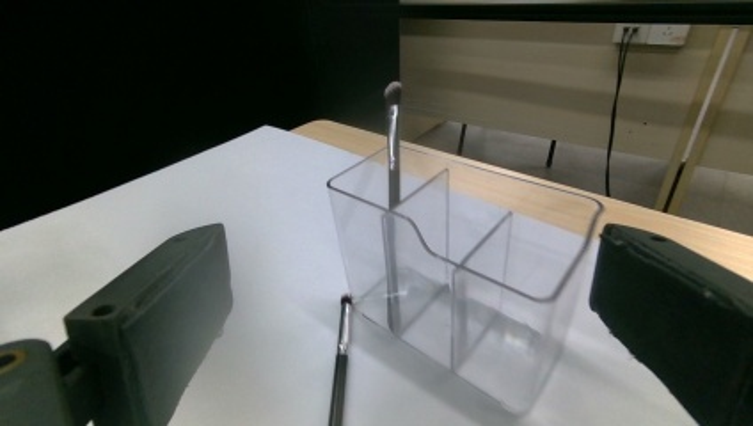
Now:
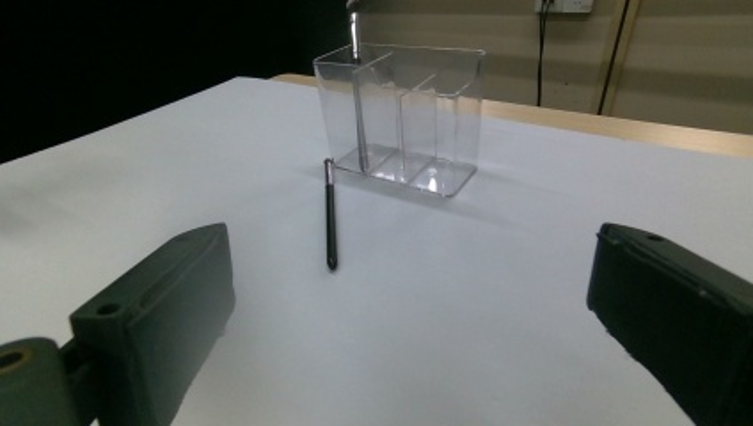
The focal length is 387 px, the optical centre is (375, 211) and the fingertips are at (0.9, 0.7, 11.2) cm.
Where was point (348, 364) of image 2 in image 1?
out of view
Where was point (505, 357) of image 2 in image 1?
out of view
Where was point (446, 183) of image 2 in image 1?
[516, 381]
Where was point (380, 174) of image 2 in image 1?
[417, 339]
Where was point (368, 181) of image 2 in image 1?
[398, 349]
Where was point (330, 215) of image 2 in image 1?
[333, 420]
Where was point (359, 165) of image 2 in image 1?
[387, 317]
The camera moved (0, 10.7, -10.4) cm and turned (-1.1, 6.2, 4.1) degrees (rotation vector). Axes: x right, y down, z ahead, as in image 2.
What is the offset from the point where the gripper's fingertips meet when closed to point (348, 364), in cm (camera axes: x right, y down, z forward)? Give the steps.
Same point in image 1: out of view, so can't triangulate
Estimated depth ≈ 19.9 cm
Right of the camera = (x - centre x) * depth / focal length = (348 - 375) * 19.9 / 387 = -1.4 cm
Down from the camera = (y - centre y) * depth / focal length = (364 - 211) * 19.9 / 387 = 7.9 cm
Offset = (right, down, depth) - fingertips = (-1.4, 7.9, 19.9) - (0.9, 0.7, 11.2) = (-2.3, 7.2, 8.7) cm
Would closing now pinch that exact spot? no
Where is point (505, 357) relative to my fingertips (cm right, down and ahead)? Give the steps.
Same point in image 1: out of view, so can't triangulate
Estimated depth ≈ 19.4 cm
Right of the camera = (x - centre x) * depth / focal length = (505 - 375) * 19.4 / 387 = 6.5 cm
Down from the camera = (y - centre y) * depth / focal length = (357 - 211) * 19.4 / 387 = 7.3 cm
Offset = (right, down, depth) - fingertips = (6.5, 7.3, 19.4) - (0.9, 0.7, 11.2) = (5.6, 6.6, 8.2) cm
Would closing now pinch that exact spot? no
